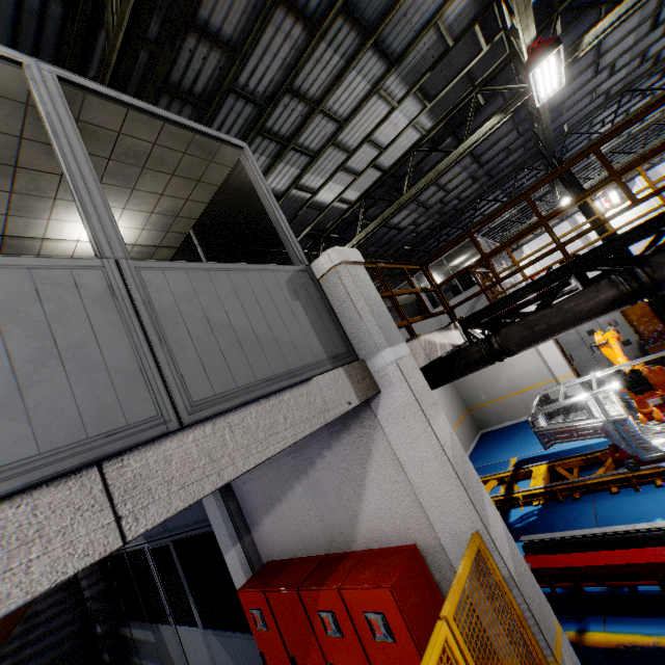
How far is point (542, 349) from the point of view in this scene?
11.7m

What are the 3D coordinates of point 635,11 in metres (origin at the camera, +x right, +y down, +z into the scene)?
(7.66, -8.10, 8.41)

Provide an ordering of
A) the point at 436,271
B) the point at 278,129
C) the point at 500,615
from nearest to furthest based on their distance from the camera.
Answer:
1. the point at 500,615
2. the point at 278,129
3. the point at 436,271

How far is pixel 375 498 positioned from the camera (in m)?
3.80

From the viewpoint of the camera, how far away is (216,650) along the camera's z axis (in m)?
6.21

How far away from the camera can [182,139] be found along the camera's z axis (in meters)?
3.57

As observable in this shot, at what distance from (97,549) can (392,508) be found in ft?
9.76

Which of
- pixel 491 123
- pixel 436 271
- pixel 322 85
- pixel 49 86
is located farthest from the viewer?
pixel 436 271

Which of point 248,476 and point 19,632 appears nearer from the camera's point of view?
point 248,476

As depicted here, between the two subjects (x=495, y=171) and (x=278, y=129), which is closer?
(x=278, y=129)

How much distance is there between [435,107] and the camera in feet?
27.2

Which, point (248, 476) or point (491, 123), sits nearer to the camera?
point (248, 476)

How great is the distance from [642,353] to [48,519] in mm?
15552

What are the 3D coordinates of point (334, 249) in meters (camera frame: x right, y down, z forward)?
(0.02, -0.91, 3.66)

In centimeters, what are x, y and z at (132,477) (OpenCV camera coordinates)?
(-100, 72, 166)

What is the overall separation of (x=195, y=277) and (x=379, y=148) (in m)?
7.78

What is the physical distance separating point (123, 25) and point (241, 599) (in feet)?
22.7

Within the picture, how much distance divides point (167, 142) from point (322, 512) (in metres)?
4.72

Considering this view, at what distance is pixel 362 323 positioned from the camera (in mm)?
3541

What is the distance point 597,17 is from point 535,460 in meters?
11.2

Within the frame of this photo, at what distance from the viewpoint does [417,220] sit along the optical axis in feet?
48.1

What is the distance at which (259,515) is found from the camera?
5148mm

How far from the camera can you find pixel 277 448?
2.32 m
